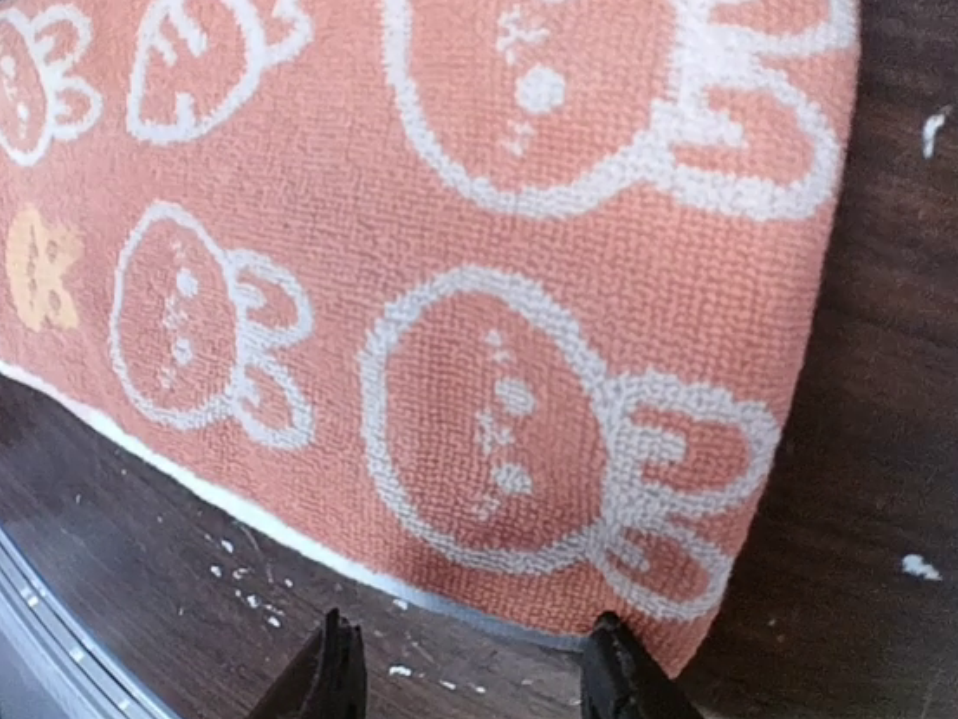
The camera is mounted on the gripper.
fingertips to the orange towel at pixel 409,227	Left 0.010m, up 0.066m and forward 0.025m.
